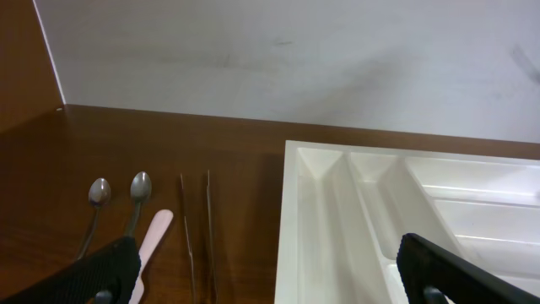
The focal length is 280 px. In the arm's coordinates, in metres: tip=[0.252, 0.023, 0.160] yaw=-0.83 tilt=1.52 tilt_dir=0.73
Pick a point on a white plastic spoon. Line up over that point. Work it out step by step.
White plastic spoon: at (162, 219)
Going straight down, the gripper lands: below the picture
Error right in the picture ≈ -0.122 m
Error up in the picture ≈ 0.185 m
Picture right, in the arm's axes = (cos(yaw), sin(yaw)) = (cos(-0.83), sin(-0.83)) = (0.675, -0.738)
Picture up, in the arm's axes = (-sin(yaw), cos(yaw)) = (0.738, 0.675)
Move = error right × picture right + error up × picture up = -0.122 × (0.675, -0.738) + 0.185 × (0.738, 0.675) = (0.054, 0.215) m
New position = tip + move = (0.252, 0.023) + (0.054, 0.215) = (0.306, 0.238) m
Length of the move = √(0.054² + 0.215²) = 0.222 m
Lined up before moving (within 0.02 m)? 0.222 ≥ 0.02, so no
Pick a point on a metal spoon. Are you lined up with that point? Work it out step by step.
Metal spoon: at (99, 189)
Going straight down, the gripper lands: below the picture
Error right in the picture ≈ -0.218 m
Error up in the picture ≈ 0.225 m
Picture right, in the arm's axes = (cos(yaw), sin(yaw)) = (cos(-0.83), sin(-0.83)) = (0.675, -0.738)
Picture up, in the arm's axes = (-sin(yaw), cos(yaw)) = (0.738, 0.675)
Move = error right × picture right + error up × picture up = -0.218 × (0.675, -0.738) + 0.225 × (0.738, 0.675) = (0.019, 0.313) m
New position = tip + move = (0.252, 0.023) + (0.019, 0.313) = (0.271, 0.336) m
Length of the move = √(0.019² + 0.313²) = 0.314 m
Lined up (within 0.02 m)? 0.314 ≥ 0.02, so no
